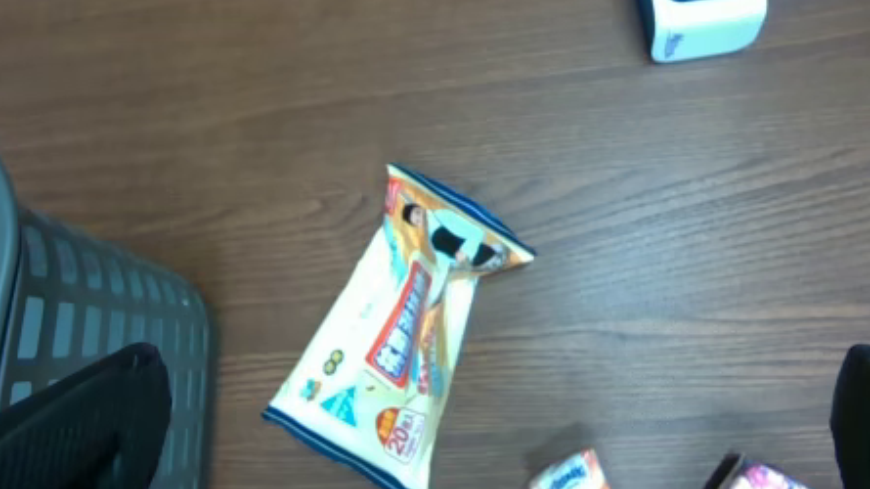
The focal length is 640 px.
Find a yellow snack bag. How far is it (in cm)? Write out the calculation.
Pixel: (358, 401)
Edges: (342, 460), (474, 202)
Span in the image = sqrt((474 - 342)^2 + (460 - 202)^2) = 290 px
Actual span ≈ 21.0 cm
Distance from the camera = focal length * actual span / span in the image = 640 * 21.0 / 290 = 46.3 cm
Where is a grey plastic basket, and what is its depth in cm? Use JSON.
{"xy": [2, 300], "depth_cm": 24.8}
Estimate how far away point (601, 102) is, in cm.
54.8
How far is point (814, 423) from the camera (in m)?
0.09
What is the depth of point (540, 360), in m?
0.49
